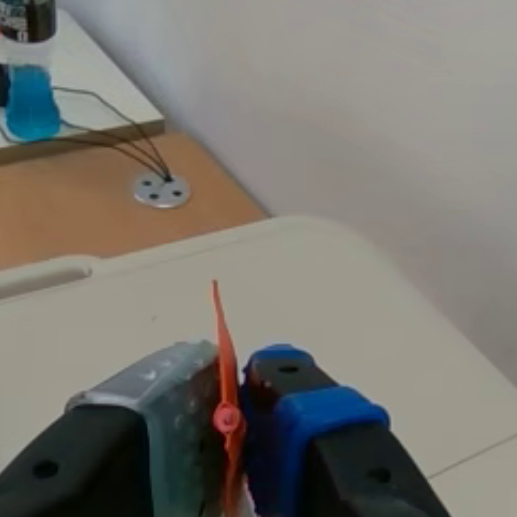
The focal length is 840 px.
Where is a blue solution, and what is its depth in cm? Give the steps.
Position in the image: (33, 112)
Edge pixels: (34, 67), (34, 139)
Size in the image = 139 − 67 = 72 px
Real size ≈ 8.9 cm
Distance from the camera = focal length × real size / size in the image = 840 × 8.9 / 72 = 103.8 cm
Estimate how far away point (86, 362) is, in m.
0.550
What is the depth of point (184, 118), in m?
1.164
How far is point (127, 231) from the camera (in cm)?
98.6
